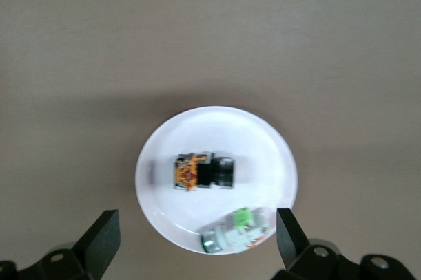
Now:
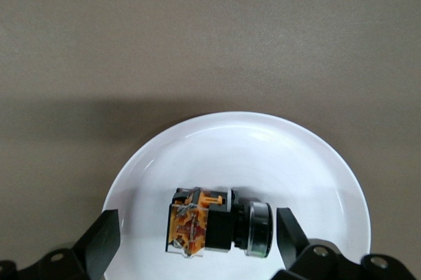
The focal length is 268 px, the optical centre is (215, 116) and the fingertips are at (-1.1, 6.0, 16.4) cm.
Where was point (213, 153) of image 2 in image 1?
[199, 131]
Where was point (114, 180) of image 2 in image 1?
[141, 152]
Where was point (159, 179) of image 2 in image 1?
[168, 149]
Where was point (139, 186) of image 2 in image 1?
[156, 154]
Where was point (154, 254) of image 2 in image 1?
[168, 191]
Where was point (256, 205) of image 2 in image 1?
[226, 160]
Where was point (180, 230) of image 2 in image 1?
[181, 176]
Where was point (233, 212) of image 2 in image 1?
[212, 163]
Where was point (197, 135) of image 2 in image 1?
[188, 121]
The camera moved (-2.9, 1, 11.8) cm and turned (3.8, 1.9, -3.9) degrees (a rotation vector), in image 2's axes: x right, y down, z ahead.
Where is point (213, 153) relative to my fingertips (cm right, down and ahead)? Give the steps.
Same point in image 1: (199, 131)
Lens distortion: small
Corrected for the turn = (199, 131) rotated by (-3.8, -1.9, 3.9) degrees = (188, 148)
Shift in x = 188 - 213 = -25 px
Pixels from centre = 188 - 215 = -27 px
Depth = (focal length * move right - pixels from centre * move ahead) / shift = (268 * (-2.9) - (-27) * 11.8) / (-25) = (-777.2 - (-318.6)) / (-25) = -458.6 / (-25) = 18.3 cm
Right of the camera = (x - centre x) * depth / focal length = (213 - 215) * 18.3 / 268 = -0.1 cm
Down from the camera = (y - centre y) * depth / focal length = (153 - 116) * 18.3 / 268 = 2.5 cm
Offset = (right, down, depth) - fingertips = (-0.1, 2.5, 18.3) - (-1.1, 6.0, 16.4) = (1.0, -3.5, 1.9) cm
Between the fingers? no
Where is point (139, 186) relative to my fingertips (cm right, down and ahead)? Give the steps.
Same point in image 1: (156, 154)
Lens distortion: small
Corrected for the turn = (156, 154) rotated by (-3.8, -1.9, 3.9) degrees = (143, 168)
Shift in y = 168 - 186 = -18 px
Pixels from centre = 168 - 116 = 52 px
Depth = (focal length * move down - pixels from centre * move ahead) / shift = (268 * 1 - 52 * 11.8) / (-18) = (268 - 613.6) / (-18) = -345.6 / (-18) = 19.2 cm
Right of the camera = (x - centre x) * depth / focal length = (139 - 215) * 19.2 / 268 = -5.4 cm
Down from the camera = (y - centre y) * depth / focal length = (186 - 116) * 19.2 / 268 = 5.0 cm
Offset = (right, down, depth) - fingertips = (-5.4, 5.0, 19.2) - (-1.1, 6.0, 16.4) = (-4.3, -1.0, 2.8) cm
Between the fingers? no
